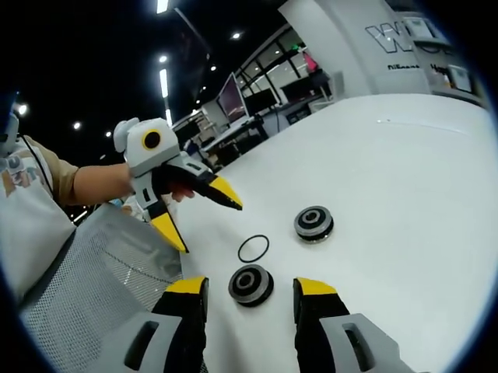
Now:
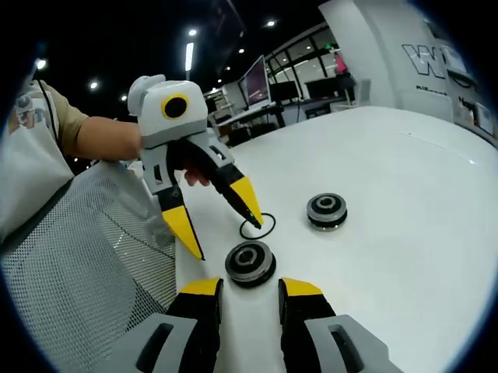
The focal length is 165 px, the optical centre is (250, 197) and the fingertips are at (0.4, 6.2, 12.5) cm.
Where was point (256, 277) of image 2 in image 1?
[256, 297]
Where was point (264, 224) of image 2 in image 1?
[259, 245]
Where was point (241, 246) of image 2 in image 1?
[240, 271]
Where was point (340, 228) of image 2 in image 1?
[329, 237]
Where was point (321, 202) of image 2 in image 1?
[307, 217]
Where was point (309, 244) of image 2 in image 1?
[302, 257]
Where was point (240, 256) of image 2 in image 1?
[240, 280]
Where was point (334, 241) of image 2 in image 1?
[326, 250]
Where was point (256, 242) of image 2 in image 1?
[253, 265]
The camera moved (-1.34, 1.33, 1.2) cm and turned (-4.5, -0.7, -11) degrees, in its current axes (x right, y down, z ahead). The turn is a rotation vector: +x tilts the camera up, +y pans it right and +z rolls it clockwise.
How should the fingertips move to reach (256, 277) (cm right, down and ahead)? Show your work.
Same point in image 1: (256, 297)
Lens distortion: too large to triangulate
Estimated depth ≈ 11.8 cm
Right of the camera ≈ 0.4 cm
Down from the camera ≈ 6.3 cm
From the fingertips = (right, down, depth) - fingertips = (0.4, 6.3, 11.8) - (0.4, 6.2, 12.5) = (0.0, 0.1, -0.7) cm
If I closed now, would that point be between the fingertips? yes
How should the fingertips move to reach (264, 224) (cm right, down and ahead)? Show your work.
Same point in image 1: (259, 245)
Lens distortion: too large to triangulate
Estimated depth ≈ 19.0 cm
Right of the camera = (x - centre x) * depth / focal length = (264 - 250) * 19.0 / 165 = 1.6 cm
Down from the camera = (y - centre y) * depth / focal length = (224 - 197) * 19.0 / 165 = 3.1 cm
From the fingertips = (right, down, depth) - fingertips = (1.6, 3.1, 19.0) - (0.4, 6.2, 12.5) = (1.2, -3.1, 6.5) cm
If I closed now, would that point be between the fingertips? no
